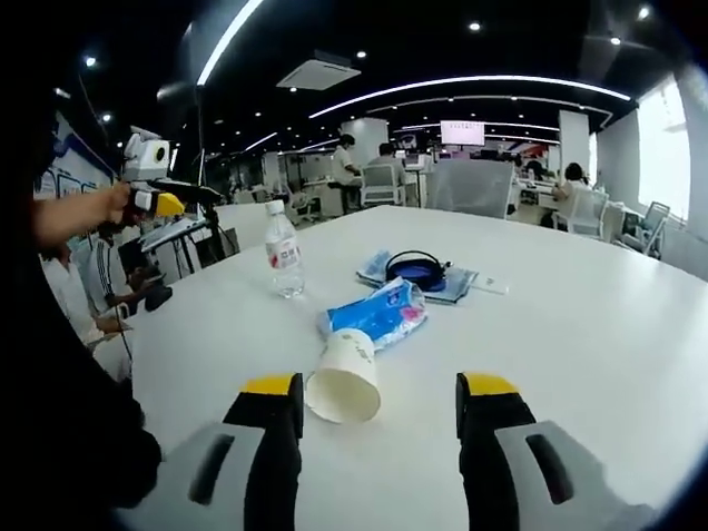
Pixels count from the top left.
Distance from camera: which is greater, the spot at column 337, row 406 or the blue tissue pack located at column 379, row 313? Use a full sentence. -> Between the spot at column 337, row 406 and the blue tissue pack located at column 379, row 313, the greater distance from the camera belongs to the blue tissue pack located at column 379, row 313.
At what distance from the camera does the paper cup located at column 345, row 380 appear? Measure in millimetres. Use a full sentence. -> Along the camera's viewing axis, the paper cup located at column 345, row 380 is 179 millimeters out.
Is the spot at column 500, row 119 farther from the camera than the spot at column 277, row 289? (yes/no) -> Yes
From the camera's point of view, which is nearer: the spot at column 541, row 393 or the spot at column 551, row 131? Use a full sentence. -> The nearer to the camera, of the spot at column 541, row 393 and the spot at column 551, row 131, is the spot at column 541, row 393.
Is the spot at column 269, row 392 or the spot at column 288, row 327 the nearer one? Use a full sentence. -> Of the spot at column 269, row 392 and the spot at column 288, row 327, the shallower in depth is the spot at column 269, row 392.
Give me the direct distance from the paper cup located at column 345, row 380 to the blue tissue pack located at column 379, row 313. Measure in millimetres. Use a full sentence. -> A straight line from the paper cup located at column 345, row 380 to the blue tissue pack located at column 379, row 313 would be 149 millimeters long.
